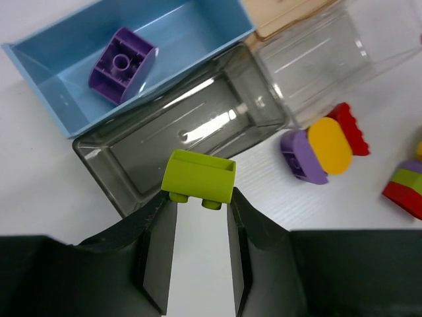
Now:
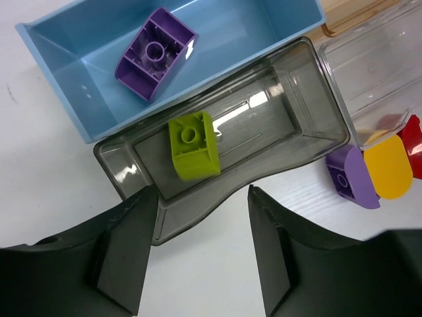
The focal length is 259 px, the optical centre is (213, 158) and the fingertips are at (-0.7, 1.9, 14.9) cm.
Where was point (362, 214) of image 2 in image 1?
[317, 191]
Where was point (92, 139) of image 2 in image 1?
[71, 134]
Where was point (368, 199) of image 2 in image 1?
[318, 177]
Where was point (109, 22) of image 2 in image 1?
[81, 42]
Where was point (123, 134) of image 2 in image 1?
[97, 132]
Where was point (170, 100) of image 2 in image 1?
[135, 99]
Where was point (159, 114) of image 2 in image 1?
[127, 114]
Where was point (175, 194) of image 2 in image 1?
[150, 188]
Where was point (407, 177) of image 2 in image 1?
[347, 154]
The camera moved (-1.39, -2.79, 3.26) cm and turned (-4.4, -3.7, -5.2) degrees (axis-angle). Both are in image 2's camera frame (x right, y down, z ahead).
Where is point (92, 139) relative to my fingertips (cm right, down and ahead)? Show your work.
Same point in image 1: (71, 134)
Lens distortion: small
Without the rotation = (71, 134) rotated by (4.4, 3.7, 5.2) degrees = (94, 103)
Shift in y = 103 - 139 = -36 px
Pixels from centre = 103 - 158 = -55 px
Depth = (focal length * move down - pixels from centre * move ahead) / shift = (259 * (-2.79) - (-55) * 3.26) / (-36) = (-722.61 - (-179.3)) / (-36) = -543.31 / (-36) = 15.1 cm
Right of the camera = (x - centre x) * depth / focal length = (92 - 213) * 15.1 / 259 = -7.1 cm
Down from the camera = (y - centre y) * depth / focal length = (139 - 158) * 15.1 / 259 = -1.1 cm
From the fingertips = (right, down, depth) - fingertips = (-7.1, -1.1, 15.1) - (-0.7, 1.9, 14.9) = (-6.4, -3.0, 0.2) cm
Between the fingers? no
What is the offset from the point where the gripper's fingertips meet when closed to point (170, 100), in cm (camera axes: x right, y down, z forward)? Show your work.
Same point in image 1: (135, 99)
Lens distortion: small
Without the rotation = (135, 99) rotated by (4.4, 3.7, 5.2) degrees = (158, 73)
Shift in y = 73 - 100 = -27 px
Pixels from centre = 73 - 158 = -85 px
Depth = (focal length * move down - pixels from centre * move ahead) / shift = (259 * (-2.79) - (-85) * 3.26) / (-27) = (-722.61 - (-277.1)) / (-27) = -445.51 / (-27) = 16.5 cm
Right of the camera = (x - centre x) * depth / focal length = (170 - 213) * 16.5 / 259 = -2.7 cm
Down from the camera = (y - centre y) * depth / focal length = (100 - 158) * 16.5 / 259 = -3.7 cm
From the fingertips = (right, down, depth) - fingertips = (-2.7, -3.7, 16.5) - (-0.7, 1.9, 14.9) = (-2.0, -5.6, 1.6) cm
Between the fingers? no
